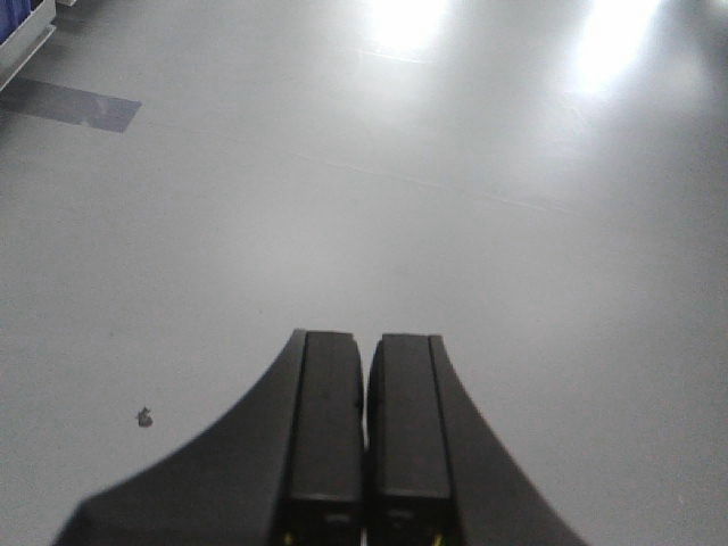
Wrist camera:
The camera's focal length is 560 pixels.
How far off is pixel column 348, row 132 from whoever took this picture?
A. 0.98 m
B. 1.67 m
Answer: B
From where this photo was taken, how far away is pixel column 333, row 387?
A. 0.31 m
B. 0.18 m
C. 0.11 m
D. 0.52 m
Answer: C
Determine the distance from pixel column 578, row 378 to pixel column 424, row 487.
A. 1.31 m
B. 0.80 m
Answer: A
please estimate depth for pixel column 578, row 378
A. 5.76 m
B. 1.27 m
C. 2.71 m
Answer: B
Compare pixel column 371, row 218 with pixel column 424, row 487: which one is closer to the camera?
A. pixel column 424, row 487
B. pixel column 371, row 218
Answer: A
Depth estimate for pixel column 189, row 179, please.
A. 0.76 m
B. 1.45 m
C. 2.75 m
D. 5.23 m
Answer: B
